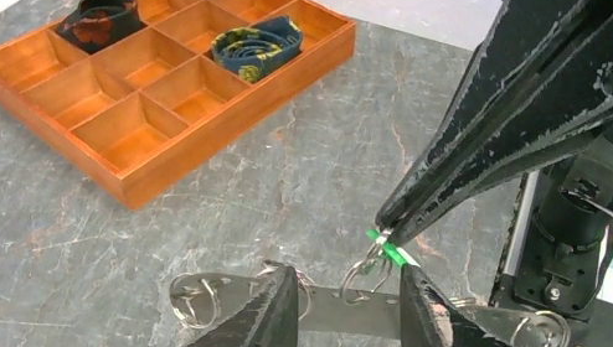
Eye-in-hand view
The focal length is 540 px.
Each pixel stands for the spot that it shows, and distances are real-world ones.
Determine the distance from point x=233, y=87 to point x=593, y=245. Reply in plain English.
The vector from point x=233, y=87 to point x=593, y=245 has a length of 15.8 in.
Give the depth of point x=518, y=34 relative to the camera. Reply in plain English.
Point x=518, y=34 sits 5.0 in from the camera.
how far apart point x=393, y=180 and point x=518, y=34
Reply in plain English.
The vector from point x=393, y=180 to point x=518, y=34 has a length of 17.0 in.
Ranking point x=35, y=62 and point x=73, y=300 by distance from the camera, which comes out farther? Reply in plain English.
Of point x=35, y=62 and point x=73, y=300, the more remote from the camera is point x=35, y=62.
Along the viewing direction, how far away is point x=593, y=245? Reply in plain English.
In camera coordinates, point x=593, y=245 has a depth of 18.8 in.
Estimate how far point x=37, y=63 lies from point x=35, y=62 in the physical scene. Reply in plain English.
The distance separating point x=35, y=62 and point x=37, y=63 is roughly 0.1 in.
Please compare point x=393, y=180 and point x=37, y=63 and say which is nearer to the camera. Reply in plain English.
In this photo, of point x=393, y=180 and point x=37, y=63, the one closer to the camera is point x=393, y=180.
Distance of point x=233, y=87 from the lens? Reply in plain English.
The image puts point x=233, y=87 at a depth of 23.7 in.
